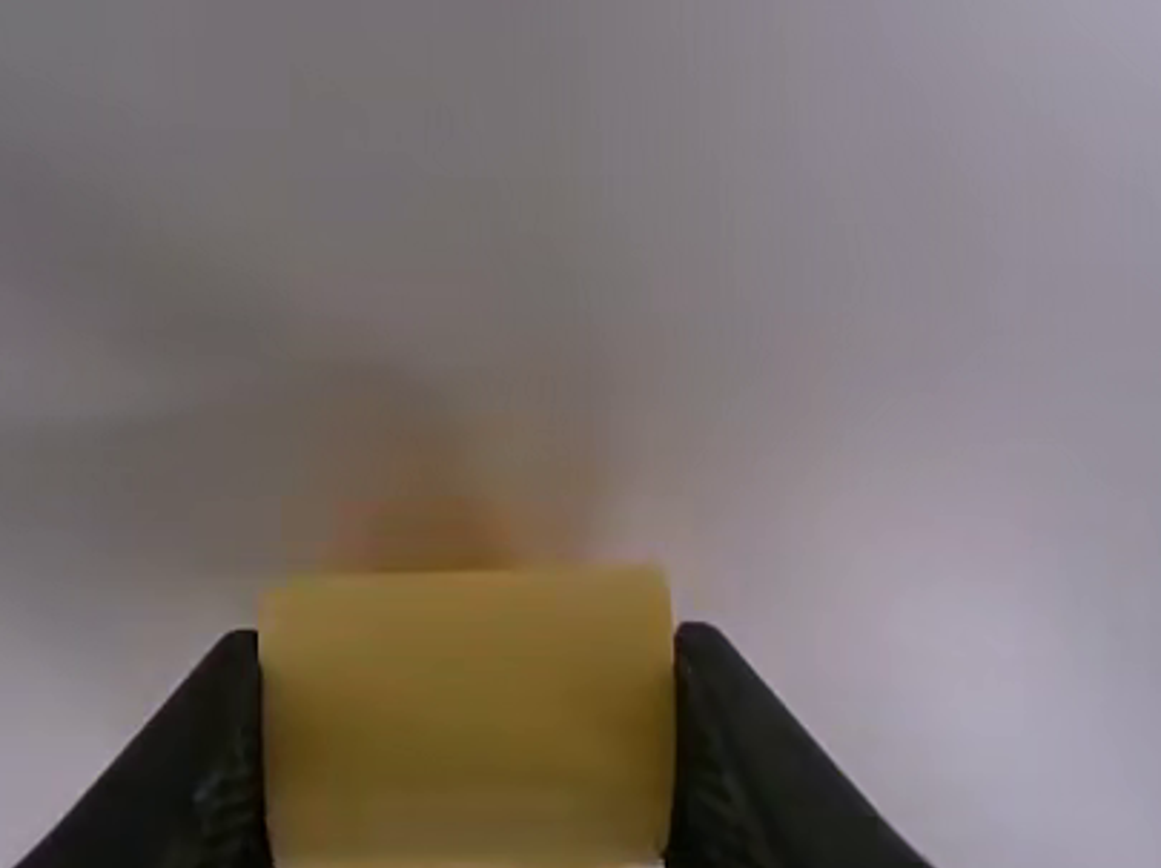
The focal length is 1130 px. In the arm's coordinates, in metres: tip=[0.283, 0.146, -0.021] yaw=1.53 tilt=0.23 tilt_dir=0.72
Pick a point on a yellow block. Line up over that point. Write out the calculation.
Yellow block: pixel (468, 723)
Going straight down, the gripper lands at: (476, 691)
Offset right in the picture ≈ -0.001 m
Offset up in the picture ≈ 0.008 m, ignoring height (the point only appears below the landing spot because of the viewpoint)
Picture right, in the arm's axes = (cos(yaw), sin(yaw)) = (cos(1.53), sin(1.53)) = (0.041, 0.999)
Picture up, in the arm's axes = (-sin(yaw), cos(yaw)) = (-0.999, 0.041)
Move = offset right × picture right + offset up × picture up = -0.001 × (0.041, 0.999) + 0.008 × (-0.999, 0.041) = (-0.008, -0.001) m
Goal = tip + move = (0.283, 0.146) + (-0.008, -0.001) = (0.275, 0.145) m
Length of the move = √((-0.008)² + (-0.001)²) = 0.008 m
Lined up before the move (within 0.02 m)? 0.008 < 0.02, so yes
